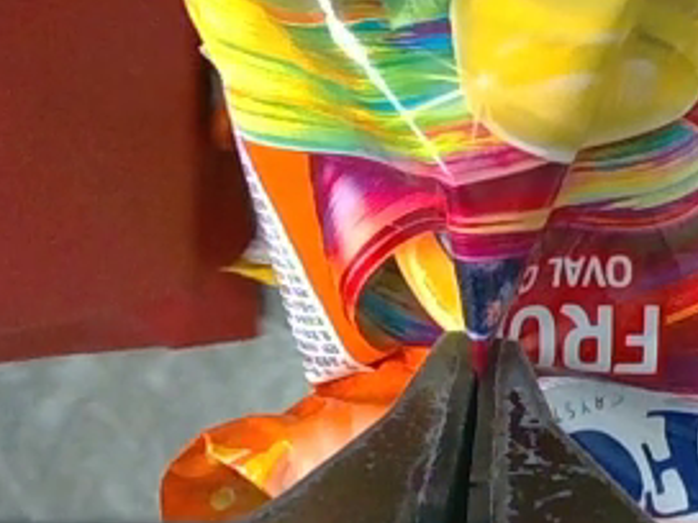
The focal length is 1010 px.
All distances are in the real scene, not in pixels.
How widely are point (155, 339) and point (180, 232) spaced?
66 mm

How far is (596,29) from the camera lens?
12.8cm

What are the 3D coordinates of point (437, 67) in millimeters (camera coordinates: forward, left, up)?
(134, -12, 26)

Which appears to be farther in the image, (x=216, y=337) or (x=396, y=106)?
(x=216, y=337)

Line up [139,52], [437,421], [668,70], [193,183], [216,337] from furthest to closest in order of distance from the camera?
[216,337], [193,183], [139,52], [668,70], [437,421]

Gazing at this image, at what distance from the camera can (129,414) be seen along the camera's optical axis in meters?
0.52

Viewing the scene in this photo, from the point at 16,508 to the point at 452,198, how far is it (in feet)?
1.57

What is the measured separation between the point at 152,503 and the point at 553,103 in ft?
1.41

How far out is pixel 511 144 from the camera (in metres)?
0.13

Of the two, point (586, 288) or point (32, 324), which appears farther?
point (32, 324)

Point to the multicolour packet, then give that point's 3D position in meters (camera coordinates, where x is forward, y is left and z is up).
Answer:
(558, 52), at (0.129, -0.027, 0.028)

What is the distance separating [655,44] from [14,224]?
0.759 ft

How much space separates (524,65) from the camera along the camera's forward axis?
0.13 metres

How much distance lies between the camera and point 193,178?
39.4 cm

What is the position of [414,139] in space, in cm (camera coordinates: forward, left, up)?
(13.8, -0.9, 1.7)

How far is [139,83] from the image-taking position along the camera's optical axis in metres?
0.35

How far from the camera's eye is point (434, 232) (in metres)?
0.14

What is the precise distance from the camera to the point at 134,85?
0.35m
